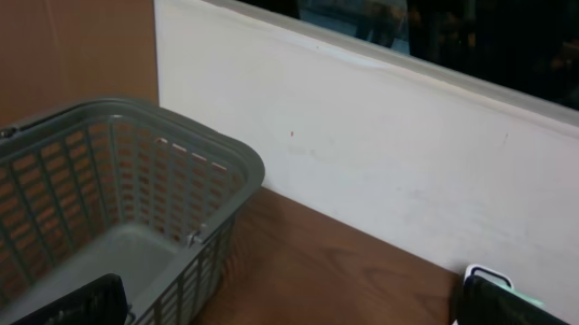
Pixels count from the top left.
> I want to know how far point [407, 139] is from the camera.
Somewhere near 25.0 in.
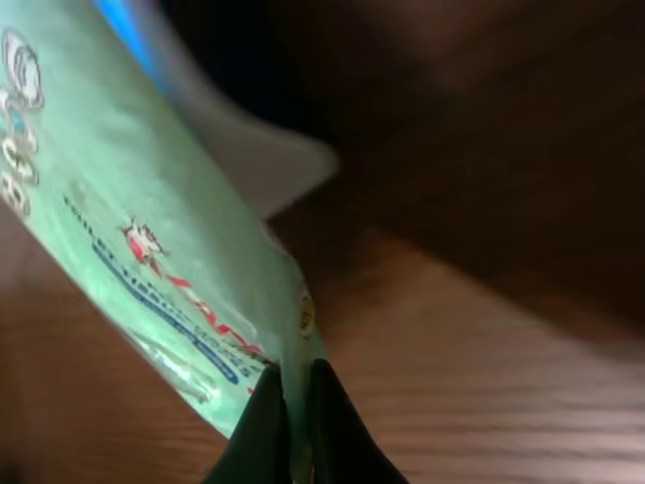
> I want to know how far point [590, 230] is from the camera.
Somewhere near 4.1 in.
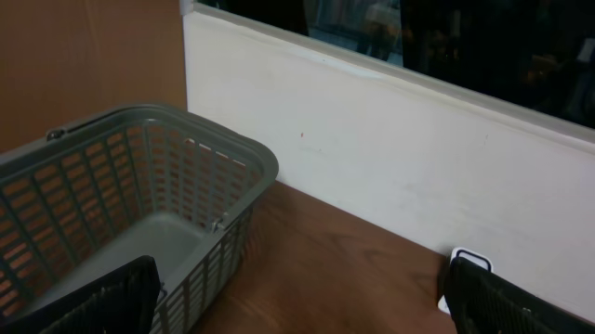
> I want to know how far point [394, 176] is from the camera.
Somewhere near 27.0 in.
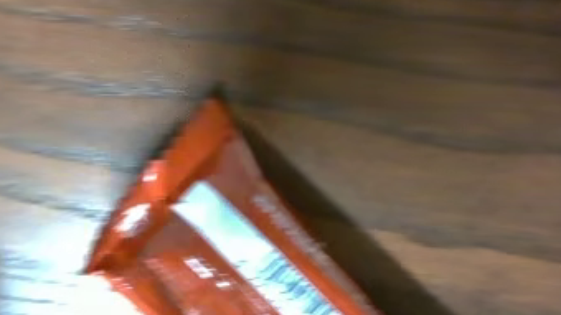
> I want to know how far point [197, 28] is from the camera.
Somewhere near 5.2 in.
